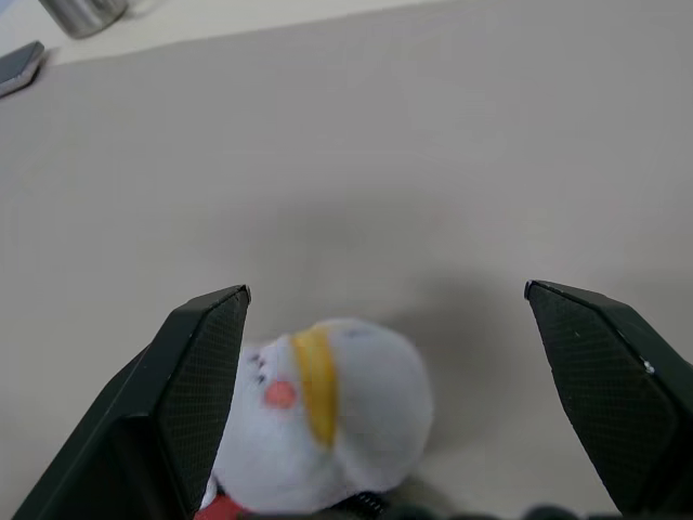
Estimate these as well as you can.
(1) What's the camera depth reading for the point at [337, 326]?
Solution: About 144 mm
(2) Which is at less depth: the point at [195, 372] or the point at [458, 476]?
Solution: The point at [195, 372]
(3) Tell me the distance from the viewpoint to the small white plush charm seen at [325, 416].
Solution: About 123 mm
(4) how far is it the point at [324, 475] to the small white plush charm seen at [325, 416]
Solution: About 16 mm
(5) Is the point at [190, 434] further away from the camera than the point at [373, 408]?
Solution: No
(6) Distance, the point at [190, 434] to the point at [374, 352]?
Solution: About 72 mm
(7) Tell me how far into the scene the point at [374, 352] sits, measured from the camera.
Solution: About 131 mm
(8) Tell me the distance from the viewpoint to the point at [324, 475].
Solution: About 120 mm
